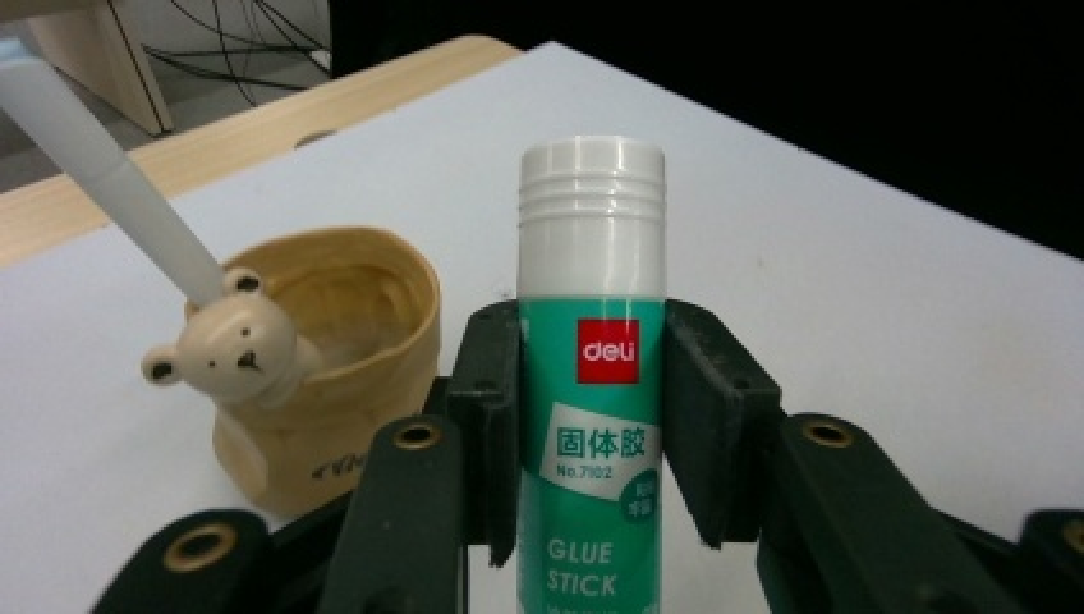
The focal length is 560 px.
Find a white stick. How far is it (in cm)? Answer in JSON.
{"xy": [39, 101], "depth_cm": 11.7}
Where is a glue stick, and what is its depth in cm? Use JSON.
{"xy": [591, 182], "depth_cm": 8.1}
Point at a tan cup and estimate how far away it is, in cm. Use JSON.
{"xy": [348, 277], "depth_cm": 20.9}
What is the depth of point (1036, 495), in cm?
24.5
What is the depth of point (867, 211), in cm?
38.7
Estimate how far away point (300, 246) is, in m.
0.196
